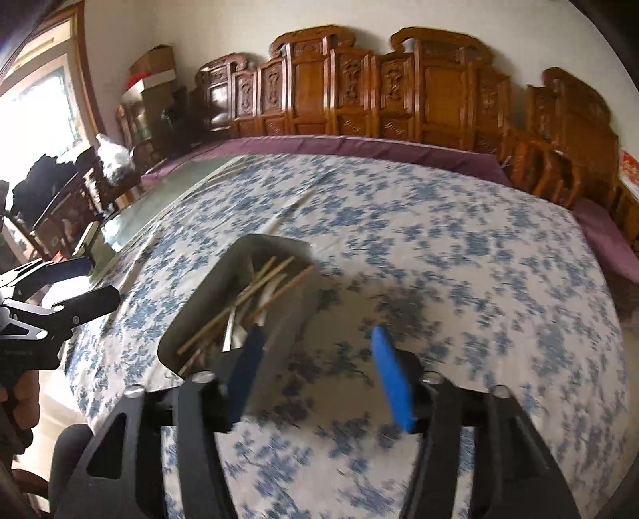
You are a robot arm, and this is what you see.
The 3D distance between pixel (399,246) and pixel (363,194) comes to 16.7 centimetres.
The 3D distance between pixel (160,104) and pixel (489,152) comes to 214.8 centimetres.
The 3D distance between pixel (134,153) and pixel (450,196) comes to 177.2 centimetres.
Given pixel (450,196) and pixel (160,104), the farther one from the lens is pixel (160,104).
